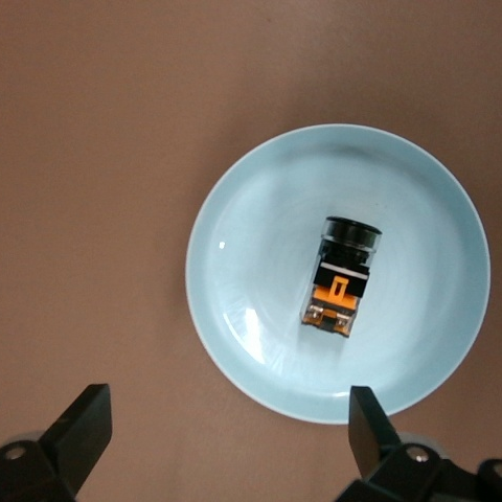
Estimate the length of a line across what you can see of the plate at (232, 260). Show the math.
Physical size ~ 18.5 cm
Edges: (188, 303), (486, 242)
Size in pixels = sqrt((486 - 188)**2 + (303 - 242)**2) = 304 px
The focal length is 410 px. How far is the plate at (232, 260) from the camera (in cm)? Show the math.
Depth = focal length * physical size / size in pixels = 410 * 18.5 / 304 = 25.0 cm
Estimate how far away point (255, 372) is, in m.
0.27
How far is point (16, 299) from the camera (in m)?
0.29
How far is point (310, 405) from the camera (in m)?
0.26
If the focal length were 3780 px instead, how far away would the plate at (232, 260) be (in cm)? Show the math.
Depth = focal length * physical size / size in pixels = 3780 * 18.5 / 304 = 230.0 cm
